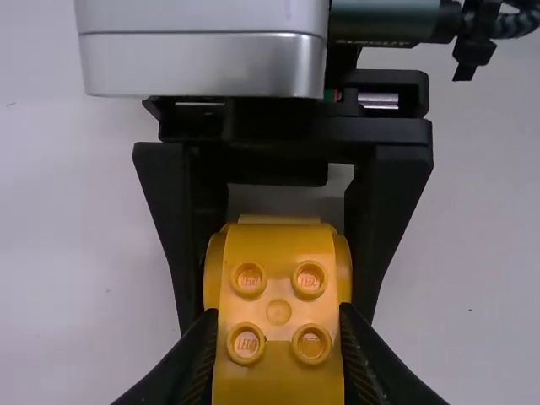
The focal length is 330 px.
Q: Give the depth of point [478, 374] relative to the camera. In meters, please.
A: 0.132 m.
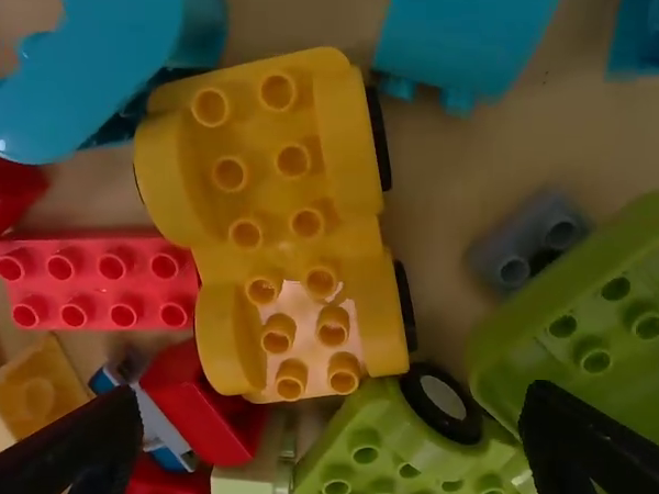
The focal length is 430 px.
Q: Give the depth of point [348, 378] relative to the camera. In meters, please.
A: 0.129 m.
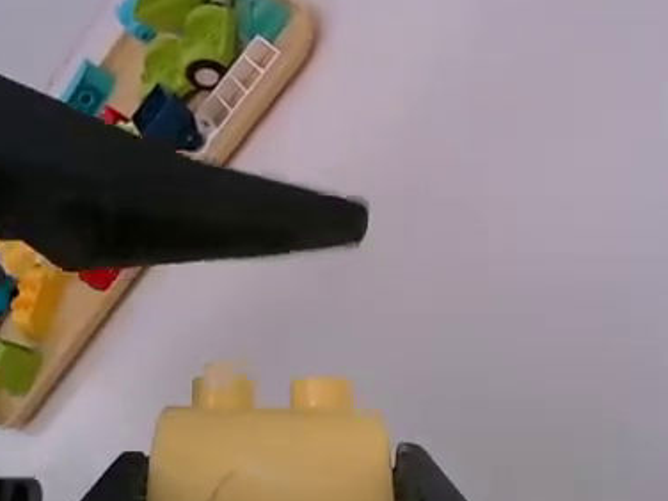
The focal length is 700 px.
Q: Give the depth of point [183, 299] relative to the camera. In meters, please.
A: 0.429 m.
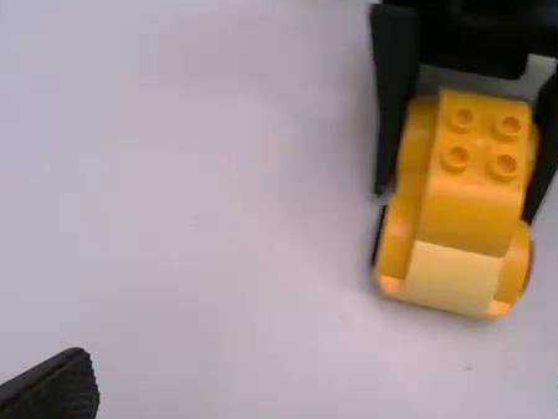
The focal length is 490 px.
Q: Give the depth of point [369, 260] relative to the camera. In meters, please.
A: 0.211 m.
